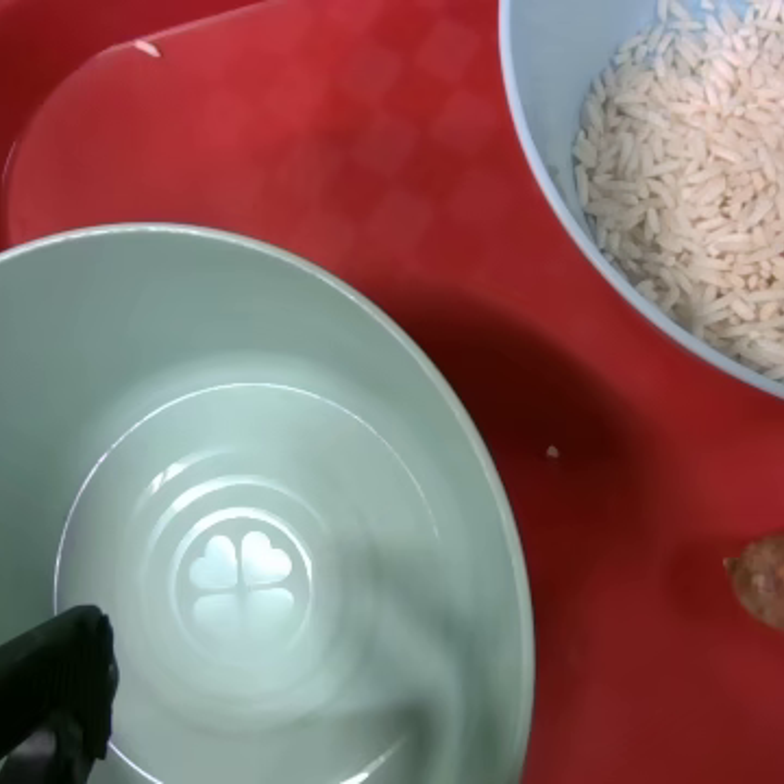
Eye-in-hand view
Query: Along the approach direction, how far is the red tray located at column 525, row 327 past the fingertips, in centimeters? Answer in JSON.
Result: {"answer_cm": 6}
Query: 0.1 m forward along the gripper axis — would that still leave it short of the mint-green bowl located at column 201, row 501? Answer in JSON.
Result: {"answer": false}
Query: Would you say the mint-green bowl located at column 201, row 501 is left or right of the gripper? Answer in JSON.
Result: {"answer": "left"}
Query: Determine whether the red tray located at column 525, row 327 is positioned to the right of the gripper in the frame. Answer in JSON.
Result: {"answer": true}
